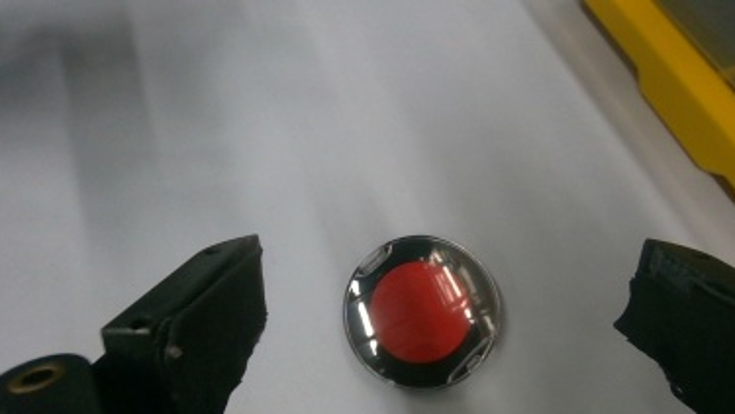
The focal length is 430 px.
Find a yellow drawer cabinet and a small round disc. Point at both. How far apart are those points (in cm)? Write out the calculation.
Yellow drawer cabinet: at (734, 108), depth ~ 17.4 cm
Small round disc: at (420, 312), depth ~ 16.7 cm
Difference in the image plane ~ 15.4 cm
Depth difference = 17.4 - 16.7 = 0.7 cm
Total distance = sqrt(difference in the image plane**2 + depth difference**2) = sqrt(15.4**2 + 0.7**2) = 15.4 cm
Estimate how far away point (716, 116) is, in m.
0.175
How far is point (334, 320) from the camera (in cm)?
17.6
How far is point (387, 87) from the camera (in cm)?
21.9
